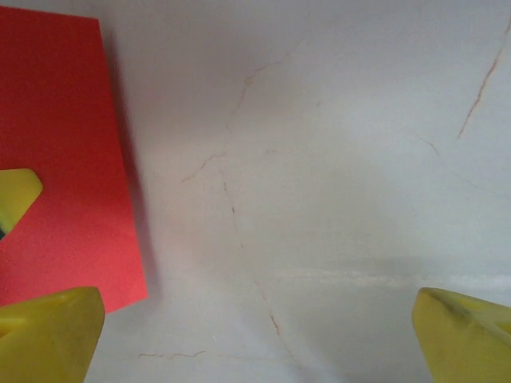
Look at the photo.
Measure the sideways offset of the red paper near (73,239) from the jaws.
=> 0.121 meters left
What is the forward (approach-axis) distance from the jaw tips to the red paper?
=> 0.099 meters
